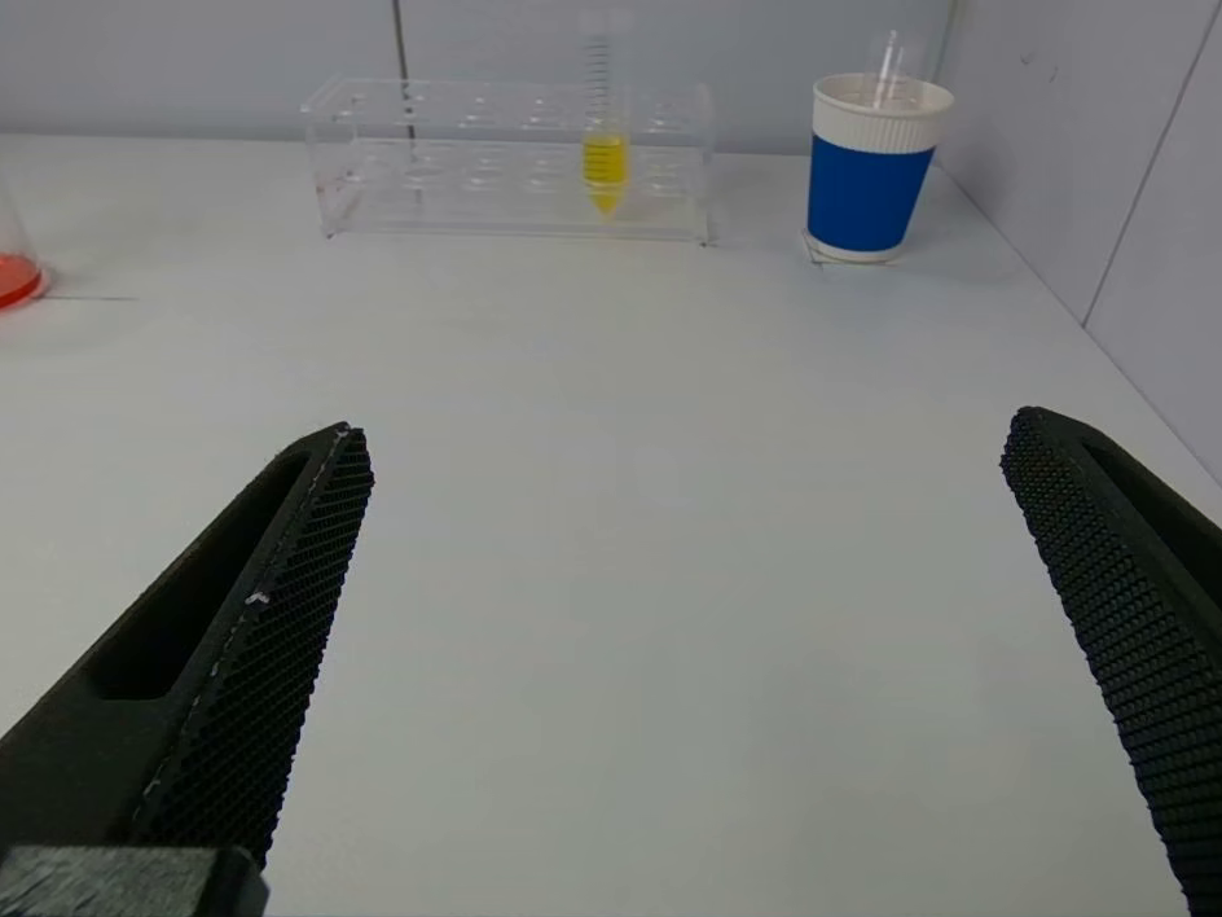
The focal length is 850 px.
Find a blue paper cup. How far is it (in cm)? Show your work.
Location: (871, 144)
Endpoints: (874, 262), (883, 109)
Size in the image = √((883 − 874)² + (262 − 109)²) = 153 px
Real size ≈ 8.8 cm
Depth = focal length × real size ÷ size in the image = 850 × 8.8 ÷ 153 = 48.9 cm
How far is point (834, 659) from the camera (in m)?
0.27
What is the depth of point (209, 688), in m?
0.08
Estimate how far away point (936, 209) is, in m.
0.58
